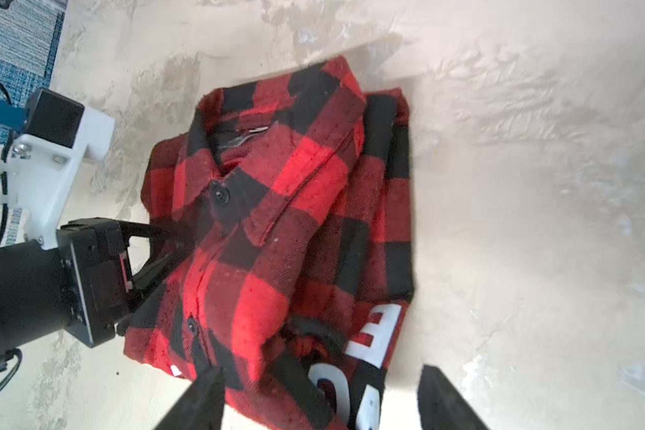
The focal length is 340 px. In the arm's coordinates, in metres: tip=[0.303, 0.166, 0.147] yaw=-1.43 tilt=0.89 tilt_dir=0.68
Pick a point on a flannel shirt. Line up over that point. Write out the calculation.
Flannel shirt: at (281, 182)
Spot straight below the gripper: (435, 337)
Error right in the picture: about -0.054 m
Error up in the picture: about 0.077 m
Picture right, in the arm's axes = (cos(yaw), sin(yaw)) = (cos(-1.43), sin(-1.43)) = (0.140, -0.990)
Picture up, in the arm's axes = (-sin(yaw), cos(yaw)) = (0.990, 0.140)
Move = error right * picture right + error up * picture up = -0.054 * (0.140, -0.990) + 0.077 * (0.990, 0.140) = (0.069, 0.064) m
Goal = tip + move = (0.303, 0.166) + (0.069, 0.064) = (0.372, 0.230) m
Distance to move = sqrt(0.069^2 + 0.064^2) = 0.094 m
Lined up before the move (within 0.02 m)? 0.094 >= 0.02, so no
